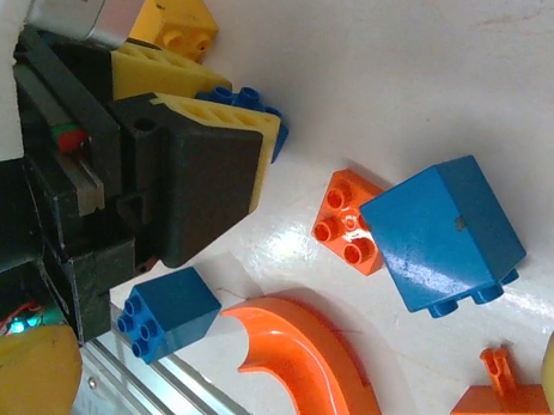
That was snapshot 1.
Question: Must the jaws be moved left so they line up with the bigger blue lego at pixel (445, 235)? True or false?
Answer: false

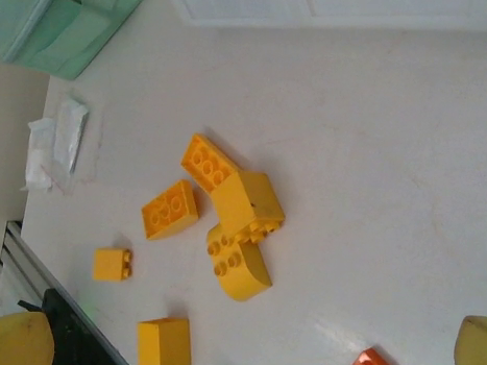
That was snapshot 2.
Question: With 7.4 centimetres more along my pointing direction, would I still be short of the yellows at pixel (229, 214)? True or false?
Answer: true

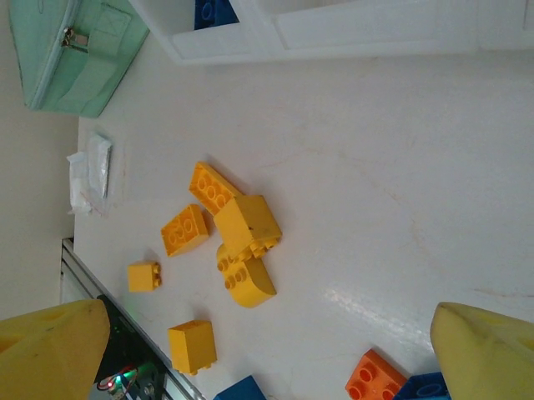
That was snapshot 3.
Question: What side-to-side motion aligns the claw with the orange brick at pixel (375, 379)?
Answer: 6.5 centimetres to the right

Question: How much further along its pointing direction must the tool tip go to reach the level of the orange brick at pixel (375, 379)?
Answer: roughly 5.8 centimetres

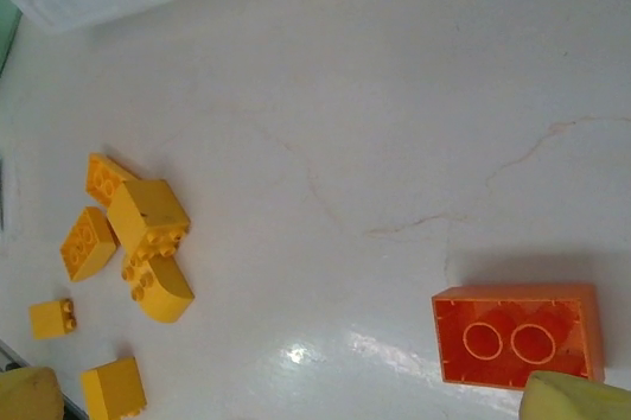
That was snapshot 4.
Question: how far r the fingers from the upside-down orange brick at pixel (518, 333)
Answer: roughly 9.5 centimetres

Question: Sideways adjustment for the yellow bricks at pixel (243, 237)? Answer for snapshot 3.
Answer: 1.9 centimetres to the left

